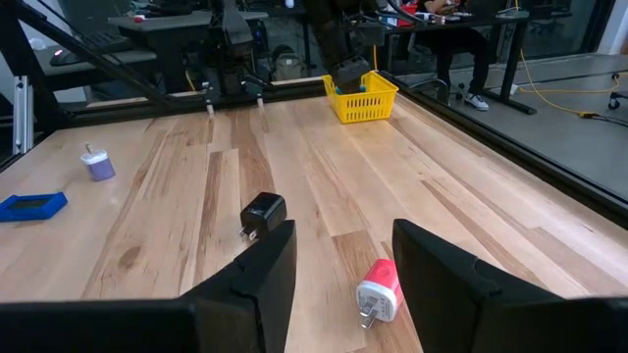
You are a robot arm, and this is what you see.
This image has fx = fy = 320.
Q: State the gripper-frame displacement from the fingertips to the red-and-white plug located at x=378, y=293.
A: right by 0.031 metres, down by 0.098 metres and forward by 0.082 metres
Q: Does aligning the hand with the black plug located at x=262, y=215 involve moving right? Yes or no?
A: no
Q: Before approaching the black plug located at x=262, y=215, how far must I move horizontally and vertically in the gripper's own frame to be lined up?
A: left by 0.066 metres and down by 0.087 metres
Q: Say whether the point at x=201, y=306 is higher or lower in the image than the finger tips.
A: lower
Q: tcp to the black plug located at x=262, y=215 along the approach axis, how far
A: ~0.180 metres
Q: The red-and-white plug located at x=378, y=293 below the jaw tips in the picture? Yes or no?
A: yes
